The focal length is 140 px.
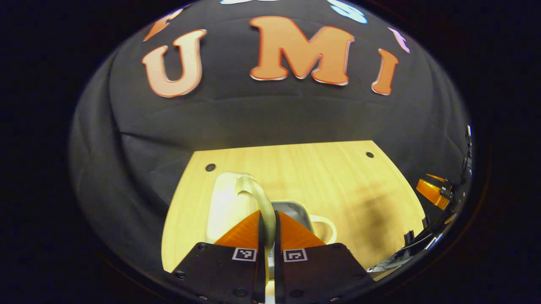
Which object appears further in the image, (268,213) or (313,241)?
(268,213)

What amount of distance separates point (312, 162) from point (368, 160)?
0.310 metres

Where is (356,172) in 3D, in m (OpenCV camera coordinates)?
(0.405, 0.095, 0.544)

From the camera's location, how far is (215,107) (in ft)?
1.584

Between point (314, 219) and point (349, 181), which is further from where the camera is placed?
point (349, 181)

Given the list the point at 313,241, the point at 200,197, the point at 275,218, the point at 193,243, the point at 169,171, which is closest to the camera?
the point at 313,241

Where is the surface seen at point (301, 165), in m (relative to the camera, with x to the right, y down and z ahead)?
(0.141, 0.060, 0.611)

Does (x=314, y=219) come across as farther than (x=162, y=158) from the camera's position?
No

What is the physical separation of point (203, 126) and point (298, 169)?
47.9cm

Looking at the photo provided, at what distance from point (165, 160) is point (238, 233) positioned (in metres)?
0.791

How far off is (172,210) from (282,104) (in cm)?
66.2

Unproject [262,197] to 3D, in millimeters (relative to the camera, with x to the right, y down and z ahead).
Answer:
(-9, 53, 139)

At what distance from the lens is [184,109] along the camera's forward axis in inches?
17.51

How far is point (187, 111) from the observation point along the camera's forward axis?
17.96 inches

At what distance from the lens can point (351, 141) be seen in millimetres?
708

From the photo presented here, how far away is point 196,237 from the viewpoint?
1.056 feet

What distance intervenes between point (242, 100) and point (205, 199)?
462mm

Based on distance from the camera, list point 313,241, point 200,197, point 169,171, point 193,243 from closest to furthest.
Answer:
point 313,241 < point 193,243 < point 200,197 < point 169,171

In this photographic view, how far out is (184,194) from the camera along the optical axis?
47.1 centimetres

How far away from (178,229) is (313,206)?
1.668 feet

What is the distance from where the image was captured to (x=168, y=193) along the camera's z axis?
2.337 ft

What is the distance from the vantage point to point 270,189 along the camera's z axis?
0.513 m

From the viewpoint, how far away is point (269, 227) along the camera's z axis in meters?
0.109
